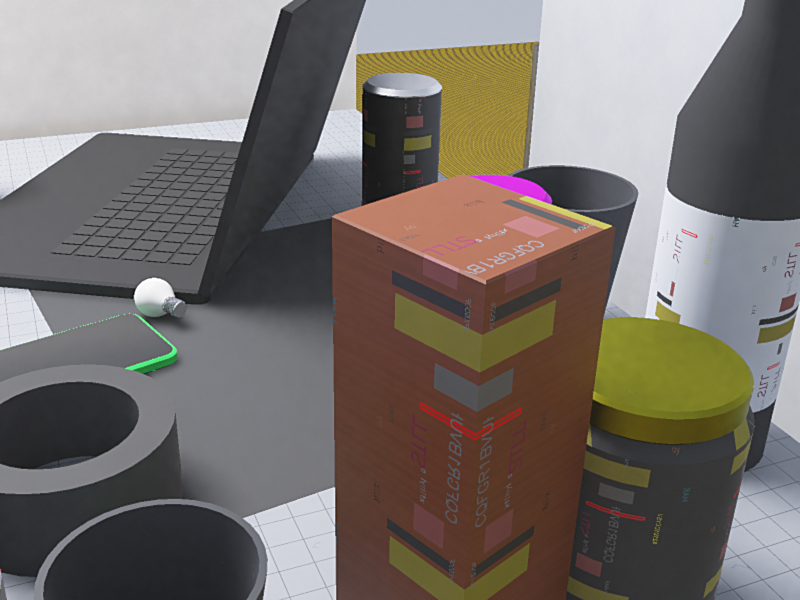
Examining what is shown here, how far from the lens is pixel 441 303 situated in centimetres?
30.0

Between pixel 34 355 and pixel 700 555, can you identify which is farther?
pixel 34 355

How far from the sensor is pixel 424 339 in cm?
31.2

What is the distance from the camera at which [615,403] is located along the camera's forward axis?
1.180 feet

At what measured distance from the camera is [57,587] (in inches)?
13.48

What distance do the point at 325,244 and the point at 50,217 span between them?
231 mm

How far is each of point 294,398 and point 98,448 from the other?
0.389 feet

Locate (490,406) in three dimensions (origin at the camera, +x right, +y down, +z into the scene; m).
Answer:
(0.029, 0.034, 0.308)

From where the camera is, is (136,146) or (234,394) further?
(136,146)

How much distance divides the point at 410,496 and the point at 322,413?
0.751 ft

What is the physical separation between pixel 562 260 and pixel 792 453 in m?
0.307

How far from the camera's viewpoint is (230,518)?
0.364m

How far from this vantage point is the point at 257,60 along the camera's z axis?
1.116m

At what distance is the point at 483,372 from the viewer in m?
0.298

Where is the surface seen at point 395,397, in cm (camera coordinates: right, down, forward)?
(-0.2, 3.4, 33.3)

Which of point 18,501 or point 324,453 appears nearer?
point 18,501

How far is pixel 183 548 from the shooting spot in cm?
37.7

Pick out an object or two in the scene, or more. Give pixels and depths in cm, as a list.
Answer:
- can [399, 134]: 77.8 cm
